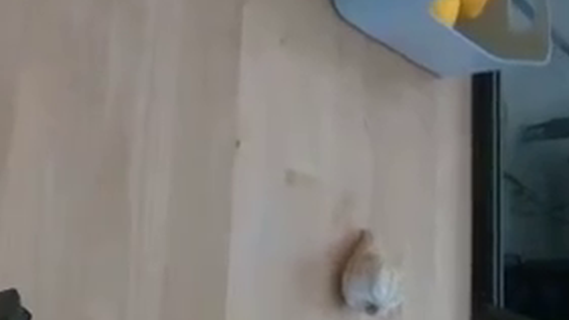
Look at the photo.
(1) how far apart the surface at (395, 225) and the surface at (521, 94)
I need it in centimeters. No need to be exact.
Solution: 259 centimeters.
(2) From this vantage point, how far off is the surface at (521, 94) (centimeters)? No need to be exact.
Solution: 293 centimeters.
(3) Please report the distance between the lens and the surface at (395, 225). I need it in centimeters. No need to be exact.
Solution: 52 centimeters.
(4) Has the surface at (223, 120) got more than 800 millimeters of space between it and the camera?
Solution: No.
